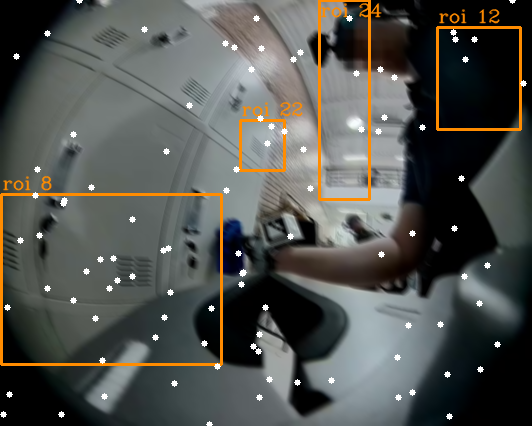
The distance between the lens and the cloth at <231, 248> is 34.7cm.
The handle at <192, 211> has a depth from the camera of 27.8cm.
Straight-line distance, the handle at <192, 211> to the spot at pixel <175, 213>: 4.3cm.
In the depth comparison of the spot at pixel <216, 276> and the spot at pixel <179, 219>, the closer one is the spot at pixel <179, 219>.
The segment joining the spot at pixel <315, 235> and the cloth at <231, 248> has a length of 129.9cm.
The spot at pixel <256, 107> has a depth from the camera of 44.6cm.
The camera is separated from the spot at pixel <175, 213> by 24.3cm.
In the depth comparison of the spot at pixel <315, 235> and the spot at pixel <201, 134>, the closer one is the spot at pixel <201, 134>.
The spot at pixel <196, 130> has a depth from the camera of 25.8cm.
